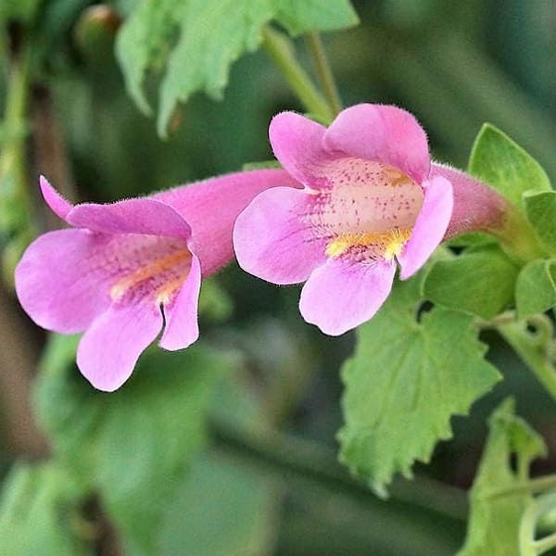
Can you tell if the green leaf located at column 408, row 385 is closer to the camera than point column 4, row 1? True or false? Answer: True.
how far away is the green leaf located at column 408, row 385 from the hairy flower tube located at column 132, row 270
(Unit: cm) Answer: 6.3 centimeters
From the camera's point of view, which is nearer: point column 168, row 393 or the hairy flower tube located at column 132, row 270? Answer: The closer one is the hairy flower tube located at column 132, row 270.
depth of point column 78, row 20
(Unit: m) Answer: Roughly 0.414 meters from the viewpoint.
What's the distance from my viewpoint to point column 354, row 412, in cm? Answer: Around 32.2 centimeters.
